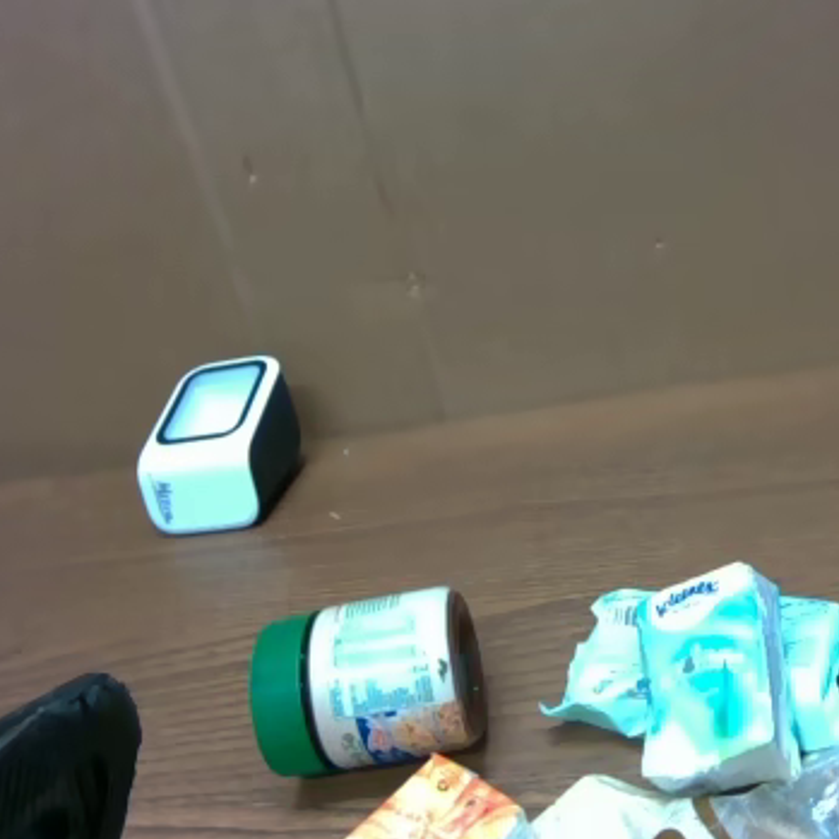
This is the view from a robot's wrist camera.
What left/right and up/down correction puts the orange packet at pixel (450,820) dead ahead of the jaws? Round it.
Left by 1 inch and down by 7 inches.

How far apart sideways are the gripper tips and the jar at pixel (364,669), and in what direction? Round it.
Left by 2 inches.

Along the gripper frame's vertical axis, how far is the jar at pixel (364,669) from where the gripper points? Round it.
It's 5 inches down.

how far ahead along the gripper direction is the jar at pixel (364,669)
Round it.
Roughly 6 inches.

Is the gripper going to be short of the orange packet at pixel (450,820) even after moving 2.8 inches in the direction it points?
Yes.

